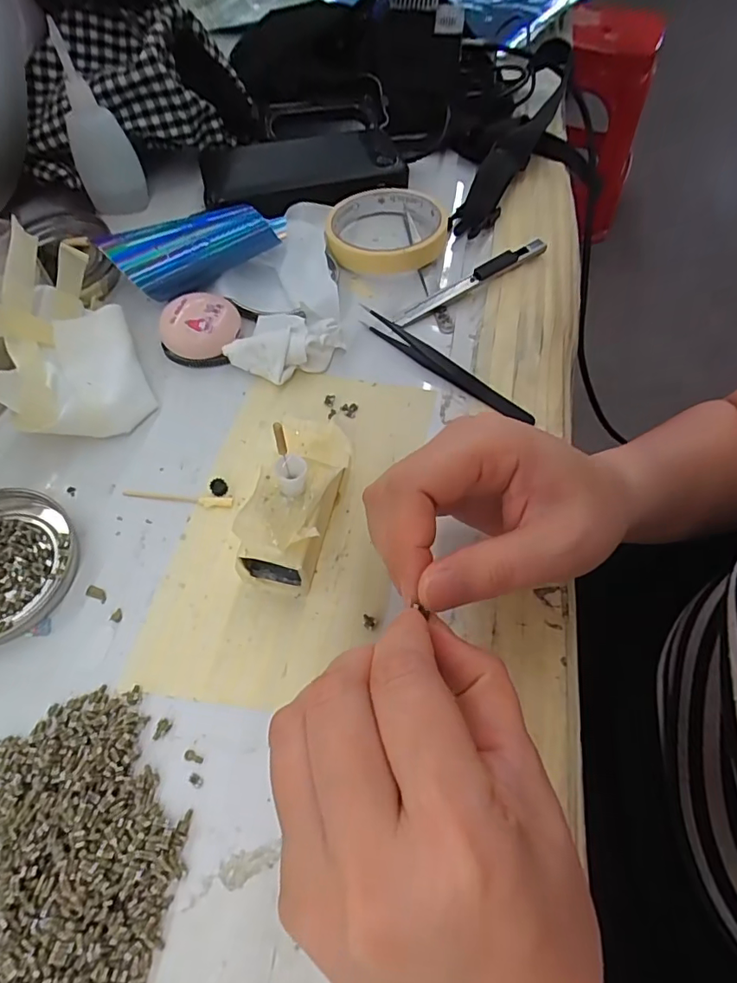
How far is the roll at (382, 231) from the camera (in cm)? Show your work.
Edges: (324, 231), (447, 231)
Physical size across the line of sight: about 8.9 cm
Size in the image = 447 - 324 = 123 px
Focal length: about 510 px
Distance from the camera = focal length * physical size / size in the image = 510 * 8.9 / 123 = 36.9 cm
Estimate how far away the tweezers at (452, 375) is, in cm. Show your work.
Edges: (370, 313), (534, 425)
Physical size across the line of sight: about 12.4 cm
Size in the image = sqrt((534 - 370)^2 + (425 - 313)^2) = 199 px
Distance from the camera = focal length * physical size / size in the image = 510 * 12.4 / 199 = 31.8 cm
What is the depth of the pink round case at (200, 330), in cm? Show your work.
Edges: (159, 329), (241, 329)
Physical size across the line of sight: about 5.2 cm
Size in the image = 241 - 159 = 82 px
Distance from the camera = focal length * physical size / size in the image = 510 * 5.2 / 82 = 32.3 cm
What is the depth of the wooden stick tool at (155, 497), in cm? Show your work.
Edges: (124, 495), (233, 501)
Physical size across the line of sight: about 5.8 cm
Size in the image = sqrt((233 - 124)^2 + (501 - 495)^2) = 109 px
Distance from the camera = focal length * physical size / size in the image = 510 * 5.8 / 109 = 27.1 cm
